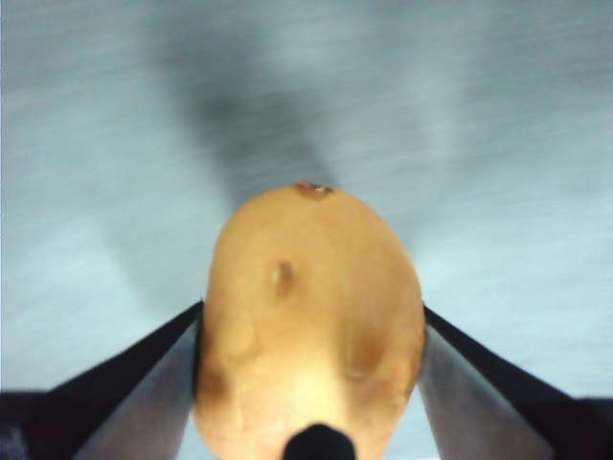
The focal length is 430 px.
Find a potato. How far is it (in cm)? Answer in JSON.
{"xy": [313, 325], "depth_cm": 8.7}
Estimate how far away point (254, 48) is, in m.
0.13
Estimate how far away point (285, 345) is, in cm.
8.7
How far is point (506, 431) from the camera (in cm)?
8.0
